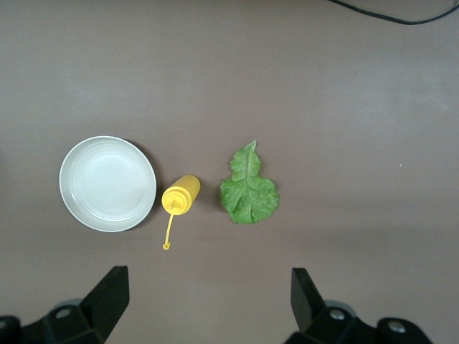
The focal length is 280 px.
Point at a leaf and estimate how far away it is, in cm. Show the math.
Location: (249, 195)
Edges: (233, 158), (259, 220)
Size in pixels = √((259 − 233)² + (220 − 158)²) = 67 px
Real size ≈ 14.0 cm
Distance = focal length × real size ÷ size in pixels = 280 × 14.0 ÷ 67 = 58.5 cm
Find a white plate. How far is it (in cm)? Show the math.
Location: (107, 180)
Edges: (59, 184), (155, 184)
Size in pixels = 155 − 59 = 96 px
Real size ≈ 19.7 cm
Distance = focal length × real size ÷ size in pixels = 280 × 19.7 ÷ 96 = 57.5 cm
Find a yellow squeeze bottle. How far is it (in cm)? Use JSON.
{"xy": [177, 200], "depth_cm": 42.8}
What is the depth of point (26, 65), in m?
0.551
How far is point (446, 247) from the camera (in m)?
0.590
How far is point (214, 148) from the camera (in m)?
0.569
